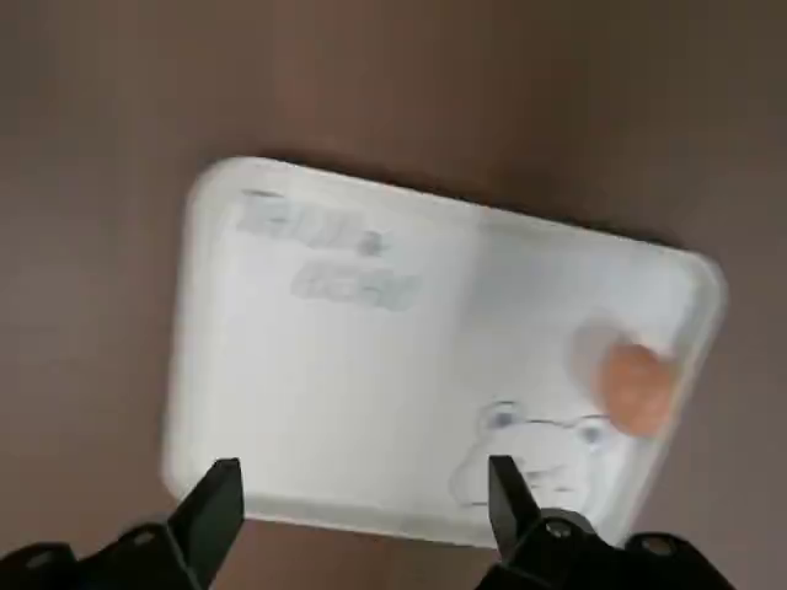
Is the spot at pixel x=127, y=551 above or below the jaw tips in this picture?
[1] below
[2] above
[1]
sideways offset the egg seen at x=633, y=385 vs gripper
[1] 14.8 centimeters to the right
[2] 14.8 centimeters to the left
[1]
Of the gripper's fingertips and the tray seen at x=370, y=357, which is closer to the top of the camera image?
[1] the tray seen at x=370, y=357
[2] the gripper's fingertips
[1]
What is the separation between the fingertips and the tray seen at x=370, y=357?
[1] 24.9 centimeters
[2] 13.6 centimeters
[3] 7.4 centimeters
[2]
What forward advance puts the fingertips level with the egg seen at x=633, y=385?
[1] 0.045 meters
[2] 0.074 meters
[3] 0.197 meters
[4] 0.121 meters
[4]
